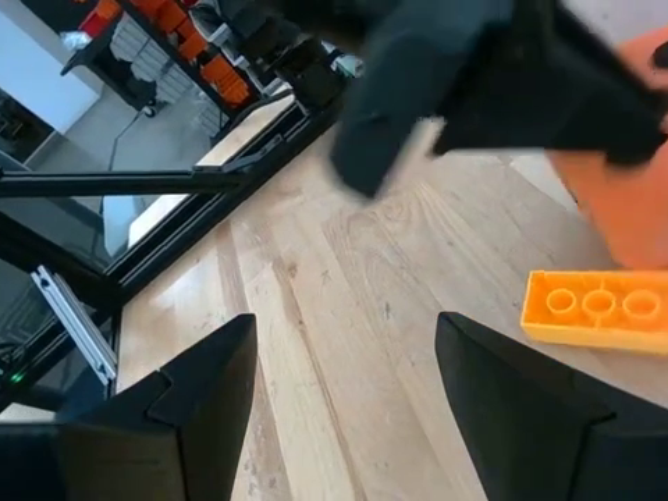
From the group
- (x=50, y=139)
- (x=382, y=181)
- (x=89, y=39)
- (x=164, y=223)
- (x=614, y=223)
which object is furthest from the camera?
(x=50, y=139)

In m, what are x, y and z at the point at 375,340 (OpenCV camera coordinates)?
(0.027, 0.061, 0.306)

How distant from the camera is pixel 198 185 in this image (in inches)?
19.43

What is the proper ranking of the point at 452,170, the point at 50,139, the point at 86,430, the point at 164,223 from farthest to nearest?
the point at 50,139, the point at 164,223, the point at 452,170, the point at 86,430

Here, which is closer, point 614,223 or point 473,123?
point 473,123

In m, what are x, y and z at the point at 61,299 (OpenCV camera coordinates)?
(-0.305, 0.055, 0.478)

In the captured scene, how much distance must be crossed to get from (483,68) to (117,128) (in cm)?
468.1

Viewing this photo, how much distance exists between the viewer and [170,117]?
367.3 centimetres

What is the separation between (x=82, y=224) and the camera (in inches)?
39.94

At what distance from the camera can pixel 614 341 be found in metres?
0.22

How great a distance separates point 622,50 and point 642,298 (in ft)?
0.38

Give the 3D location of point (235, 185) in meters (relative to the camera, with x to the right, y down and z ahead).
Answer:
(-0.114, -0.074, 0.509)

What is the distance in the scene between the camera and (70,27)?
3.76 meters

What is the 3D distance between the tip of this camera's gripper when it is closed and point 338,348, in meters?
0.22

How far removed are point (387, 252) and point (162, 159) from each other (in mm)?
3211

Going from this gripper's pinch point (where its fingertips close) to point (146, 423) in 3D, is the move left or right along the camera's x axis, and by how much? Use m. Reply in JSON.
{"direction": "left", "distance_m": 0.026}

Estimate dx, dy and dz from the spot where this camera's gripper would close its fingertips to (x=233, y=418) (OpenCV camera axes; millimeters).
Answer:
(-21, 12, -28)

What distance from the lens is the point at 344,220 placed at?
15.65 inches

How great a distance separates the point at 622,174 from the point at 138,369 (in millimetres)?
446

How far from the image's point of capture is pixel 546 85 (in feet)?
0.53

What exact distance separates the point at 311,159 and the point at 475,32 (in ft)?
1.24

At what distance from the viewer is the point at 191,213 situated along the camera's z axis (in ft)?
1.81

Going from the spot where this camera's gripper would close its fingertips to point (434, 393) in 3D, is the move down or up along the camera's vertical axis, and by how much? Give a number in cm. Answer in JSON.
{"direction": "down", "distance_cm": 6.3}

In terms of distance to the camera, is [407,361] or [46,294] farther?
[46,294]

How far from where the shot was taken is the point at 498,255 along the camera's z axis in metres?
0.29

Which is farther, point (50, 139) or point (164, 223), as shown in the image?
point (50, 139)

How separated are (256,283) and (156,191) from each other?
0.545ft
